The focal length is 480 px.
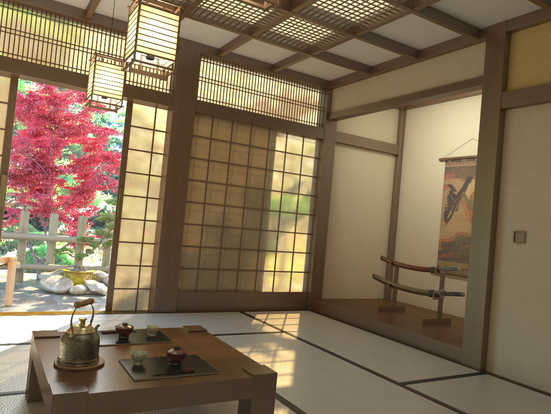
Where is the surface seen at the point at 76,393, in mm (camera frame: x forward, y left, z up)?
(1846, 769, -719)

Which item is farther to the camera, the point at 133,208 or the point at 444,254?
the point at 444,254

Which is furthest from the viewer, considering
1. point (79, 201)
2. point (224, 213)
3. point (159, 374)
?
point (79, 201)

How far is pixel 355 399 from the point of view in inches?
120

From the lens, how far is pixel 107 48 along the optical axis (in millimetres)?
4901

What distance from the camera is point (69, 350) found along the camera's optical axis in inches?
83.6

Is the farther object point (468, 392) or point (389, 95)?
point (389, 95)

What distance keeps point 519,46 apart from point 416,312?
10.7 feet

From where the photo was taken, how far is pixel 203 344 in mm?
2734

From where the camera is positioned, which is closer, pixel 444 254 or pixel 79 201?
pixel 444 254

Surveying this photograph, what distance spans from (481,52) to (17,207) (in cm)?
937

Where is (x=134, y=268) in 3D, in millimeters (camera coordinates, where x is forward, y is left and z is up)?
(5194, 1532, -671)

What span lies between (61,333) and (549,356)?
3432 mm

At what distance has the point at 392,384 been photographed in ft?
11.2

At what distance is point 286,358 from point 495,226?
2.08 m

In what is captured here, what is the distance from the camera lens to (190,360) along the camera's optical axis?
93.9 inches

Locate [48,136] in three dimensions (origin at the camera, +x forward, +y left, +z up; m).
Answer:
(7.16, 3.40, 1.06)

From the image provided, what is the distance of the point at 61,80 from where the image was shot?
460cm

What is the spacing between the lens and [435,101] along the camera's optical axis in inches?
254

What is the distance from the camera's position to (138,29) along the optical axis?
7.82 feet

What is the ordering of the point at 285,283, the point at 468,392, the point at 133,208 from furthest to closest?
the point at 285,283
the point at 133,208
the point at 468,392

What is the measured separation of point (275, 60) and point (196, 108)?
1149mm

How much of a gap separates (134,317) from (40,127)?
379 centimetres
